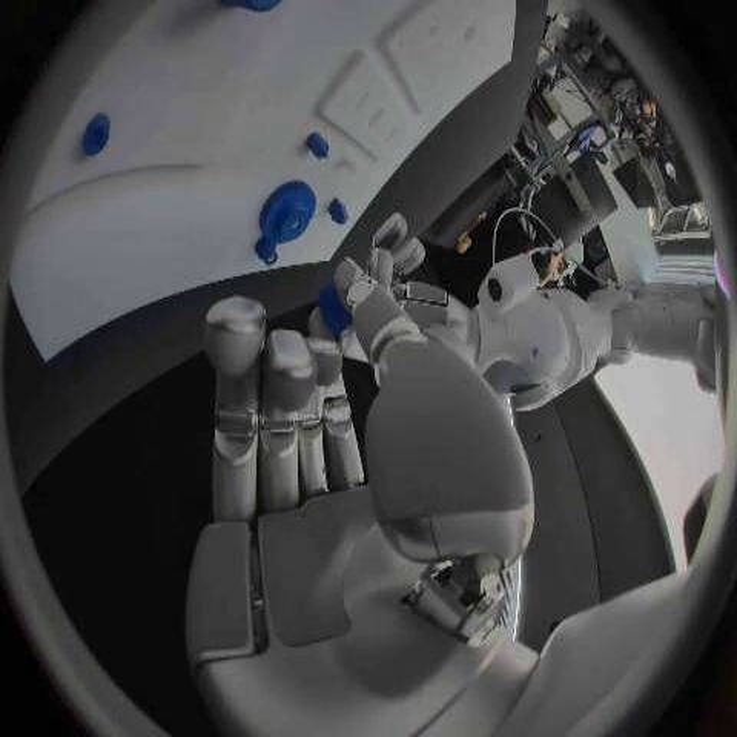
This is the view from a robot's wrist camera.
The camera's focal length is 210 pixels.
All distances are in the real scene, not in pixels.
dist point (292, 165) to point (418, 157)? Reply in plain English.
The distance separating point (292, 165) and point (418, 157) is roughly 8.4 inches.
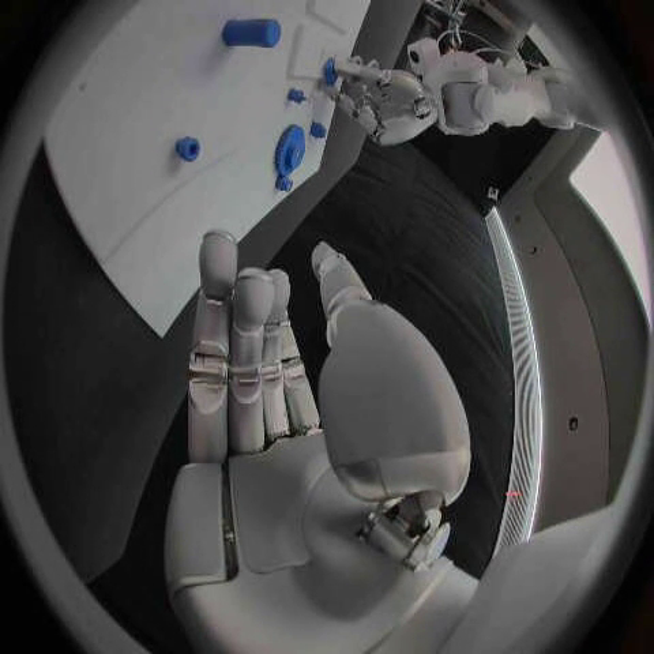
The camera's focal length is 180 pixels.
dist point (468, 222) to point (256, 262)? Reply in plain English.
The distance separating point (468, 222) and point (256, 262) is roughly 97.9 inches.
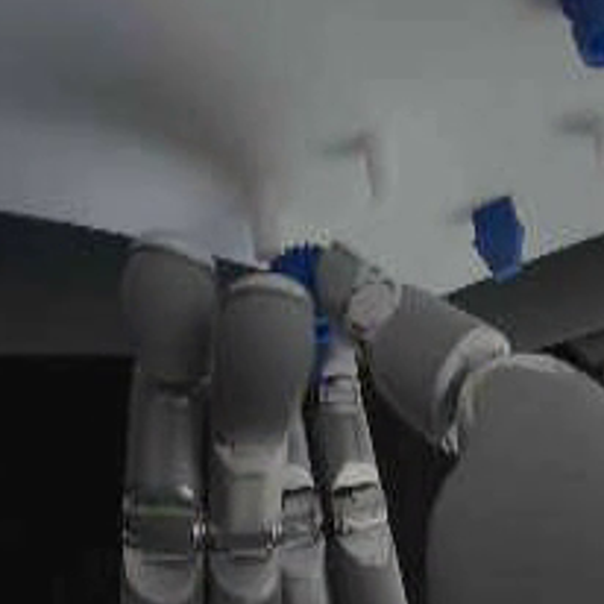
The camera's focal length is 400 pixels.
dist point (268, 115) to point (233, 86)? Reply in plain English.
The distance separating point (268, 115) and point (233, 86) is roughly 0.5 inches.
